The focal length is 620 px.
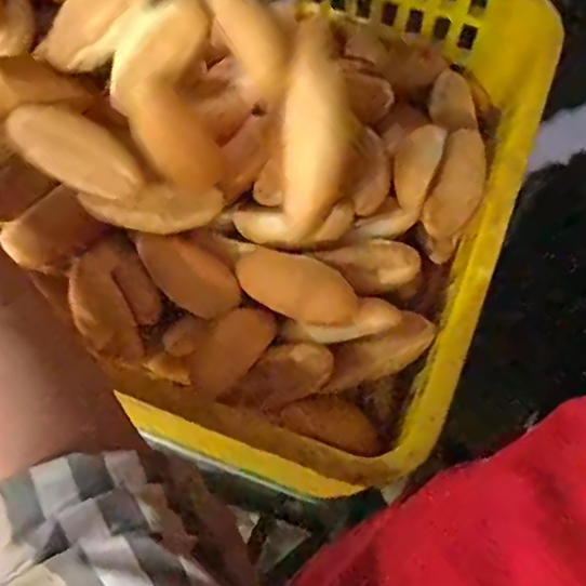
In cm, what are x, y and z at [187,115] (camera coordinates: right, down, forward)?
(-6.8, -11.5, 40.4)

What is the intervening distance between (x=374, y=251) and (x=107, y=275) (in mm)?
195

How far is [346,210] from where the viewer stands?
462 millimetres

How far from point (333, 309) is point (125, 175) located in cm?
16.5

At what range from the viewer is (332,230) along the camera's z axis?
46.0 cm

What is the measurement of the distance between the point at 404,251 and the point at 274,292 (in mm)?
104

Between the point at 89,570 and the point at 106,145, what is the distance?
269mm

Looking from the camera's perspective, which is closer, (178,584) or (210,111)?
(178,584)

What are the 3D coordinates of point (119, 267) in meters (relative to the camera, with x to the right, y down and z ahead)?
(-0.124, -0.018, 0.446)

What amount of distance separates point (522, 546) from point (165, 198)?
0.310 metres

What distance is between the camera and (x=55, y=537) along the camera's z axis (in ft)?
0.838

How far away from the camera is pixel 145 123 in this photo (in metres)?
0.397

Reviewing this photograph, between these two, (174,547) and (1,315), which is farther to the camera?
(1,315)

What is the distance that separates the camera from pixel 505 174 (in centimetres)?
46.1

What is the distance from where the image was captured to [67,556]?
0.800 feet

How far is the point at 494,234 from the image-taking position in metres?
0.436

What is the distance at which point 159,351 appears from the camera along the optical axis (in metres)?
0.448

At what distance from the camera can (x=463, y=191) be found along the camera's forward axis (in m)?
0.488

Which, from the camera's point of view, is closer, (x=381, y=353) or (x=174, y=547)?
(x=174, y=547)

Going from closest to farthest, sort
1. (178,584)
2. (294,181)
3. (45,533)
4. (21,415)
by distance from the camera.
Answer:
(178,584)
(45,533)
(21,415)
(294,181)

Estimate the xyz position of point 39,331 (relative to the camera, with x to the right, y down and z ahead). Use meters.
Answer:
(-0.142, 0.022, 0.351)

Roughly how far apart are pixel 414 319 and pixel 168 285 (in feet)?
0.585

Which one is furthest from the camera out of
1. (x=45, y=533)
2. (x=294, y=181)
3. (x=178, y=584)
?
(x=294, y=181)
